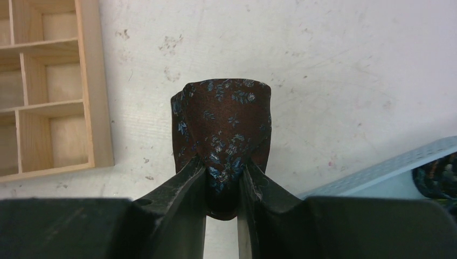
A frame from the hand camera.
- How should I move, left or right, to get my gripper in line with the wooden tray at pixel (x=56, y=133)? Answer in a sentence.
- To grasp the wooden tray, the jaws have to slide left.
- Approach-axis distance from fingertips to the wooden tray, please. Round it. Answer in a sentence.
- The fingertips would draw even with the wooden tray after a forward move of 0.12 m.
